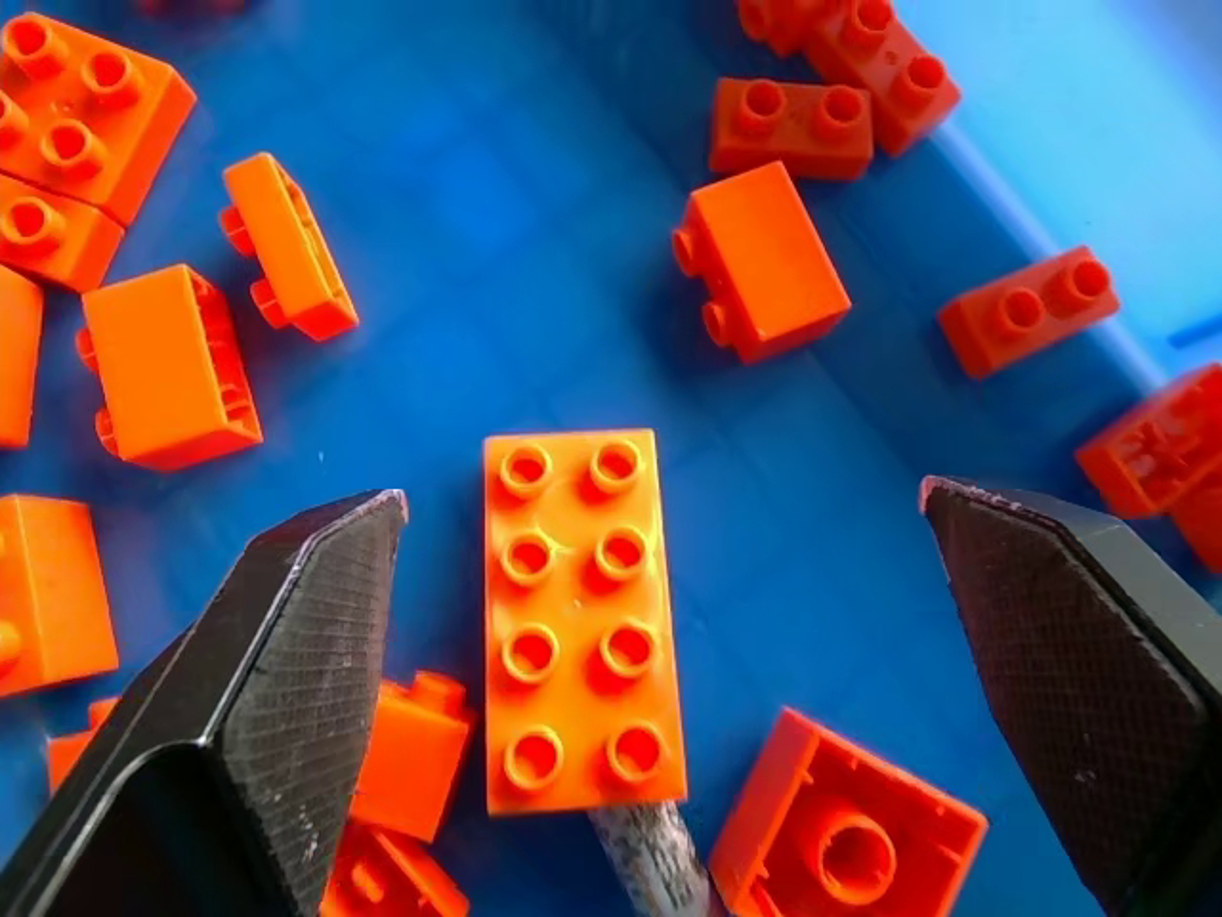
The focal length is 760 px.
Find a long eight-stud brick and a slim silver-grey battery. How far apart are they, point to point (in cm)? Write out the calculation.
Long eight-stud brick: pixel (571, 610), depth ≈ 11.6 cm
Slim silver-grey battery: pixel (646, 860), depth ≈ 11.1 cm
Difference across the image ≈ 3.8 cm
Depth difference = 11.6 − 11.1 = 0.5 cm
Total distance = √(difference across the image² + depth difference²) = √(3.8² + 0.5²) = 3.8 cm
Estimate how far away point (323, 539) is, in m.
0.076
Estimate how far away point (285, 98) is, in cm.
14.7
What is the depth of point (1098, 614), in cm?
6.7
